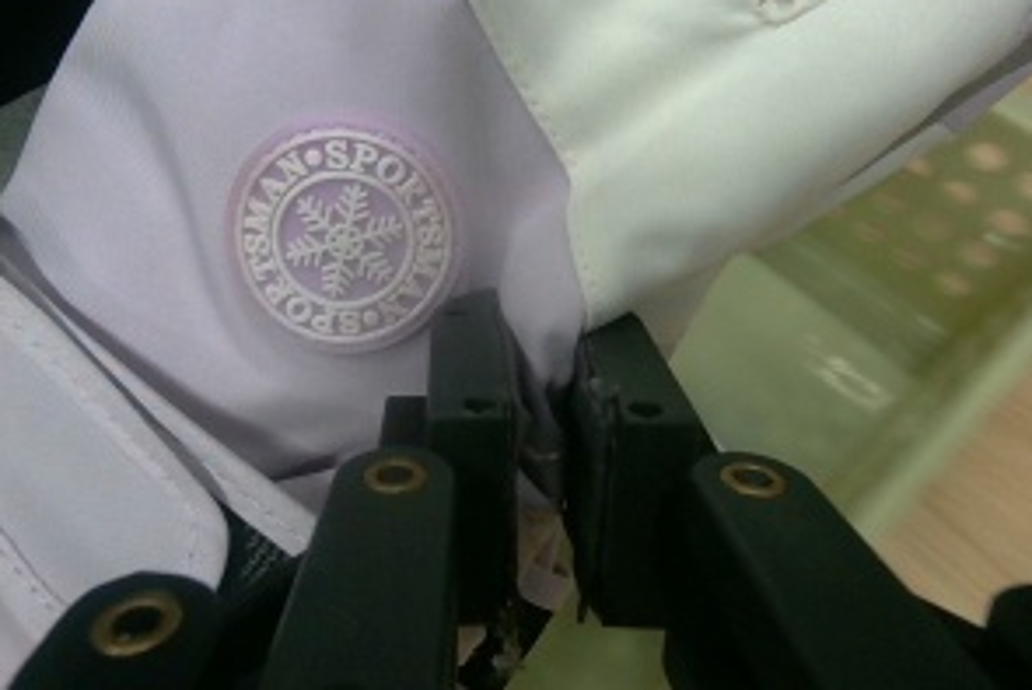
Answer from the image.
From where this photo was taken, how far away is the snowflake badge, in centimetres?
From the lens, the snowflake badge is about 9.2 cm away.
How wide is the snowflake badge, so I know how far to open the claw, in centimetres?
The width across the snowflake badge works out to 2.7 cm.
